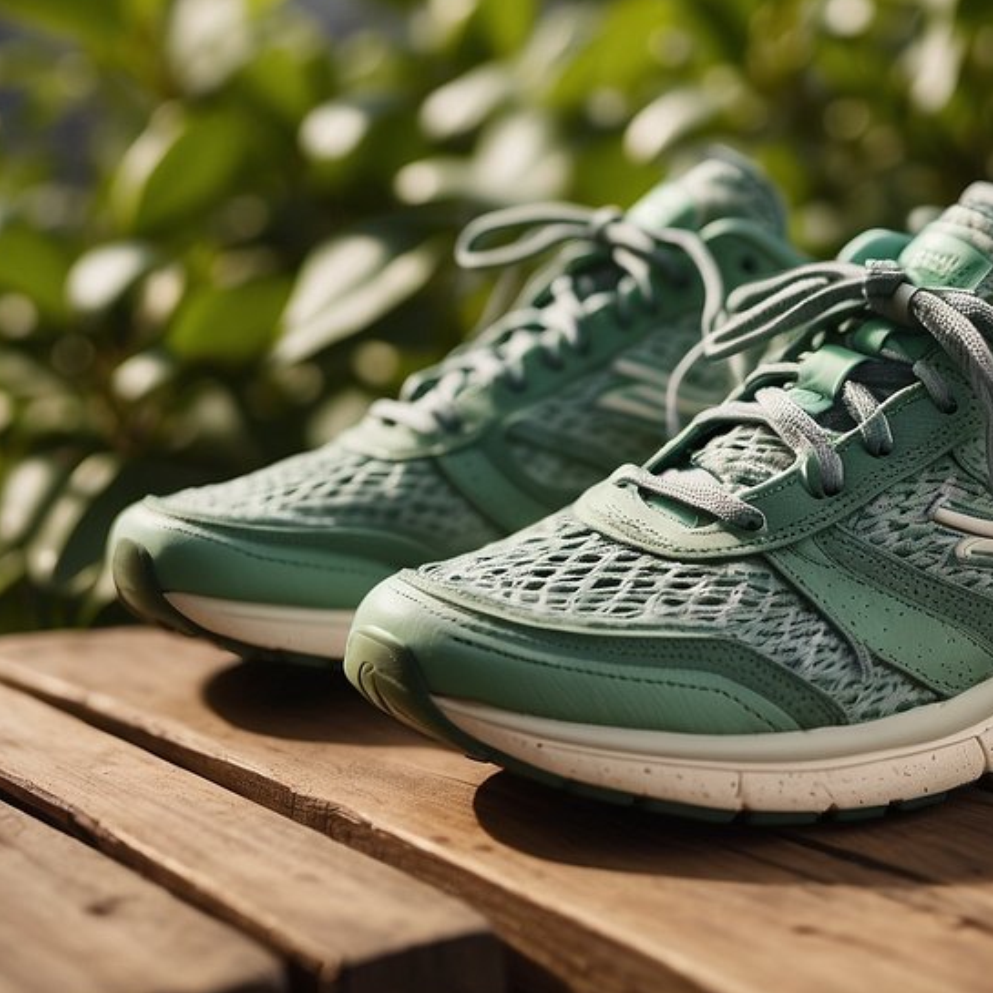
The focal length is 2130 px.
sensor-to-shoe toe cap near (562, 669) distance = 20 inches
camera depth of the pair of running shoes = 21 inches
distance from the white rubber midsole near (990, 716) to the pair of running shoes near (791, 507) = 3 inches
the shoe toe cap near (562, 669) length = 4 inches
